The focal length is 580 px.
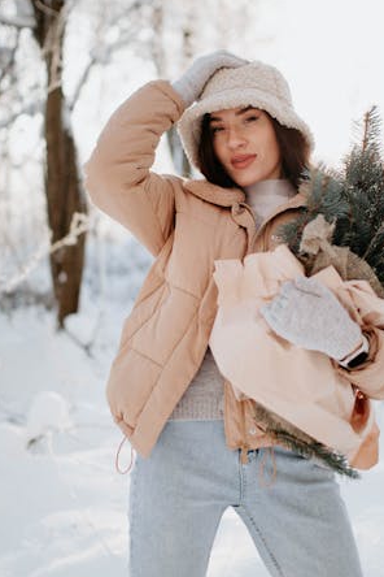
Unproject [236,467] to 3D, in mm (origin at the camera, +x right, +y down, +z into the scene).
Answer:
(101, 397, 1295)

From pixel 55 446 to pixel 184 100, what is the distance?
269cm

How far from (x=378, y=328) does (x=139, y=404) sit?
0.57m

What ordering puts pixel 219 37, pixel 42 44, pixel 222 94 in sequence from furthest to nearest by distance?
1. pixel 219 37
2. pixel 42 44
3. pixel 222 94

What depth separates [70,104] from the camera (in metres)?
5.70

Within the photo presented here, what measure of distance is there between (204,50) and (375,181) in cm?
593

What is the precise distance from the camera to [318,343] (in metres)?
1.03

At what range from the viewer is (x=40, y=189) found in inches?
269

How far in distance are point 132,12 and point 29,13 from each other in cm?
99

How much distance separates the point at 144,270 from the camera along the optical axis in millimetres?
11865

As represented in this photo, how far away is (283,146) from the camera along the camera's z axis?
5.34ft

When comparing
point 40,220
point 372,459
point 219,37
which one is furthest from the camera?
point 40,220

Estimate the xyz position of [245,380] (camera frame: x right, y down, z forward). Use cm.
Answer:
(10, 18, 111)

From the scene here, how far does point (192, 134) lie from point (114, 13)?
4611 millimetres

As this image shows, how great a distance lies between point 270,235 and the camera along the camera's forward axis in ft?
4.61

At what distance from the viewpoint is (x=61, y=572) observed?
8.04 ft

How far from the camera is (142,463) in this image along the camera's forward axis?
139cm

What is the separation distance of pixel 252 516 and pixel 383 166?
0.82m

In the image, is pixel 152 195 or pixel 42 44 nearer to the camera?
pixel 152 195

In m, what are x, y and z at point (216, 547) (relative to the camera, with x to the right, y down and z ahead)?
(0.11, 1.15, 2.60)

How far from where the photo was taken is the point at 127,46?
19.1 ft

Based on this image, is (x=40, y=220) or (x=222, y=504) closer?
(x=222, y=504)

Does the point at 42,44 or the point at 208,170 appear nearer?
the point at 208,170
